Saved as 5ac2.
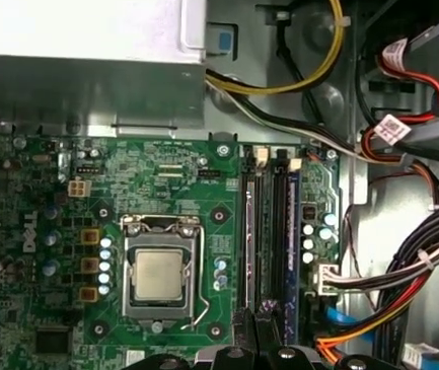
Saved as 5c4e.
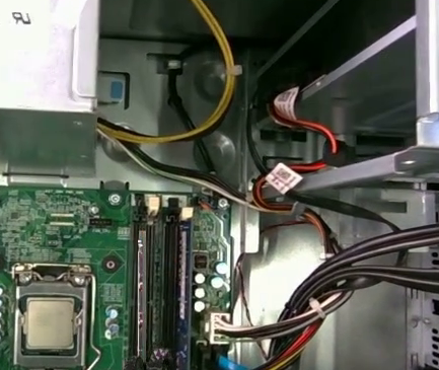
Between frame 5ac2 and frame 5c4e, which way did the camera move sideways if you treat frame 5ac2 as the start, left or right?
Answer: Right
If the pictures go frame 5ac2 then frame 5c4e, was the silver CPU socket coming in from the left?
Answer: No
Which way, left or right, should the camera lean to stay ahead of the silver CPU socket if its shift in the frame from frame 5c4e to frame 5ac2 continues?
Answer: Right
